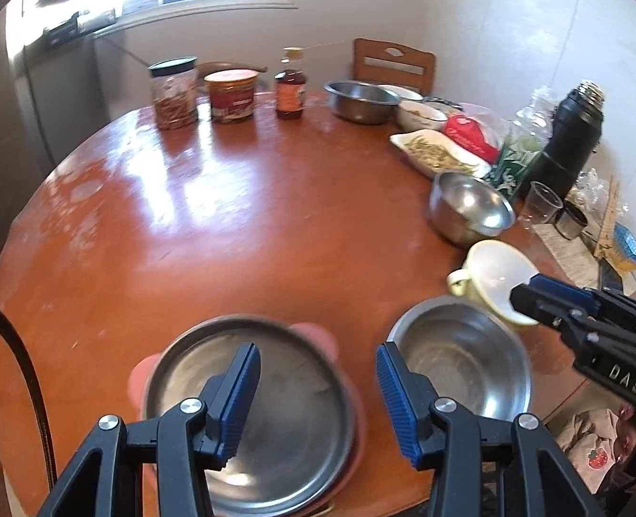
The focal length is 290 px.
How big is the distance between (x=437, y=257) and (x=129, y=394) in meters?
0.355

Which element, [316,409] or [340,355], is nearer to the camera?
[316,409]

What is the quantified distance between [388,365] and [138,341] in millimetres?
227

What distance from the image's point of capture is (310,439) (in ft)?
0.555

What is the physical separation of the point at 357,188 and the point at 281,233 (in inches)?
5.59

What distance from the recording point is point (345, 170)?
1.416 ft

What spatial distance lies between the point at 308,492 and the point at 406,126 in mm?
621

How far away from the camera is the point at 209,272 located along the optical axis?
0.917ft

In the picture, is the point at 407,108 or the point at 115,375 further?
the point at 407,108

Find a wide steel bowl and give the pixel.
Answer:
[461,364]

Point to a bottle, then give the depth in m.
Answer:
[290,89], 0.493 m

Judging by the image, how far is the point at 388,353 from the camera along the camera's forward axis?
0.107 m

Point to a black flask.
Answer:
(570, 141)

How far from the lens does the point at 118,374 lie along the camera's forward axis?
19.5cm

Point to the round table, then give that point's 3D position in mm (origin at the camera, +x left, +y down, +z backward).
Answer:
(228, 235), at (100, -26, -315)

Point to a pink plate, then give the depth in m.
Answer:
(354, 447), 0.163 m

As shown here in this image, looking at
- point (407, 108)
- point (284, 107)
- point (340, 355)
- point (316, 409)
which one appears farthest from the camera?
point (407, 108)

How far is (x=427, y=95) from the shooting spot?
1179 millimetres

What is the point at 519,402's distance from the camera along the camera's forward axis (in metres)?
0.185

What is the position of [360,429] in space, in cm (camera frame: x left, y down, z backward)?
(-2.9, 11.5, -17.1)

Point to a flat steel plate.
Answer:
(285, 416)

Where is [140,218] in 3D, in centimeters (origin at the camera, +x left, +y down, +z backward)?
(22.7, -5.4, -32.0)

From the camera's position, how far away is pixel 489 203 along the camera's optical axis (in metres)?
0.344
